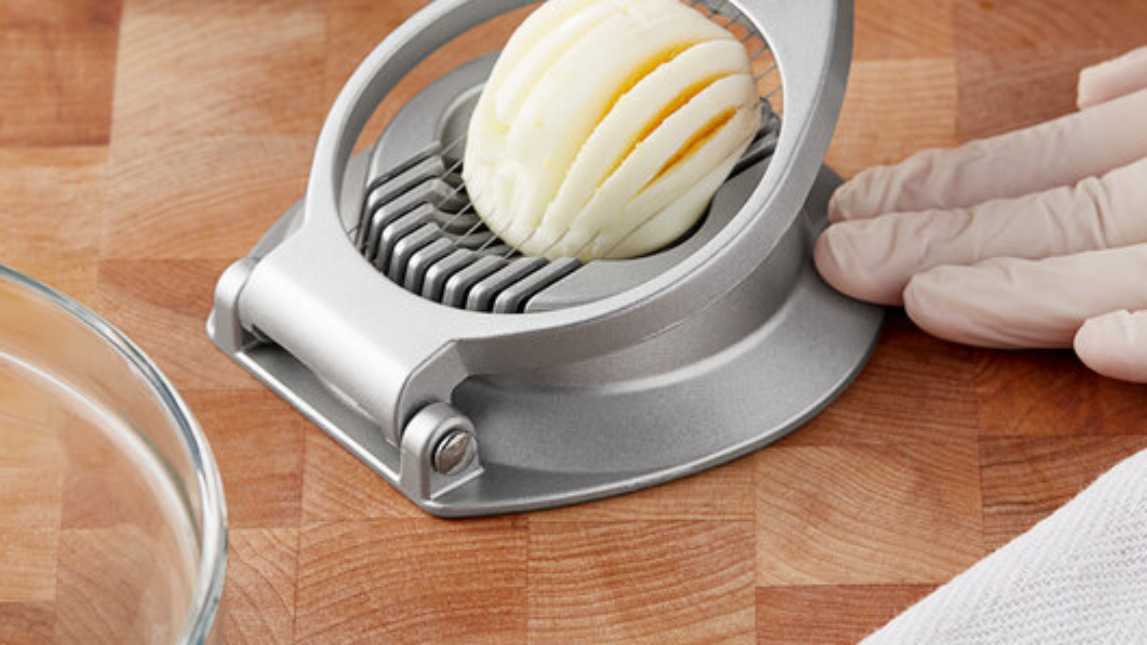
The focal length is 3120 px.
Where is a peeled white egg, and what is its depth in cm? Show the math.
Pixel: (609, 124)
Edge pixels: (483, 219), (730, 33)
Apparent size = √((730 - 483)² + (219 - 33)²) = 309 px
Physical size ≈ 5.3 cm
Depth = focal length · physical size / apparent size = 3120 · 5.3 / 309 = 53.5 cm
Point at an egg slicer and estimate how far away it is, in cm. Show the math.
Pixel: (539, 327)
Edge pixels: (254, 373), (832, 178)
Apparent size = √((832 - 254)² + (373 - 178)²) = 610 px
Physical size ≈ 10.7 cm
Depth = focal length · physical size / apparent size = 3120 · 10.7 / 610 = 54.7 cm
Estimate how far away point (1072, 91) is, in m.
0.606
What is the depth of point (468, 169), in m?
0.551
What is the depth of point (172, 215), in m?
0.588
